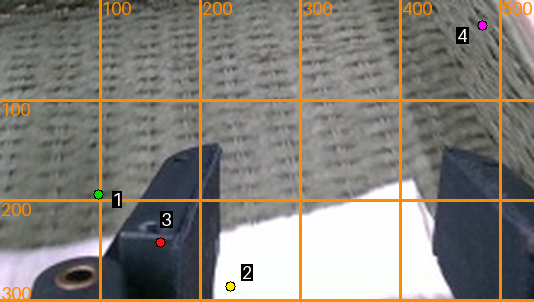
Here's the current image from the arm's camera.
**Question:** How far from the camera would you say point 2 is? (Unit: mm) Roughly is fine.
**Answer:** 250

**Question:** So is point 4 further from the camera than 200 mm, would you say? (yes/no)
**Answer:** Yes.

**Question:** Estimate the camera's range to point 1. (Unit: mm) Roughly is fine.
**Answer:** 279

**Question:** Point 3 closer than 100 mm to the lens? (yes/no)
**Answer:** Yes.

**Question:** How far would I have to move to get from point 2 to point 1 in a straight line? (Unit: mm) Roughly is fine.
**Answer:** 88

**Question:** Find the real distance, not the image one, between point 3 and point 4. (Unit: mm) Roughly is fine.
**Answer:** 260

